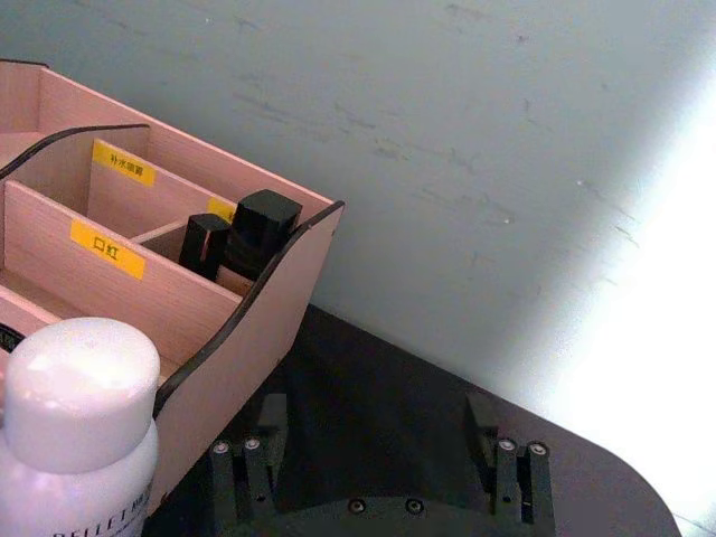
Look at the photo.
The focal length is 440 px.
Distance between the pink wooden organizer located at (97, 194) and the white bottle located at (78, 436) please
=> 25.0cm.
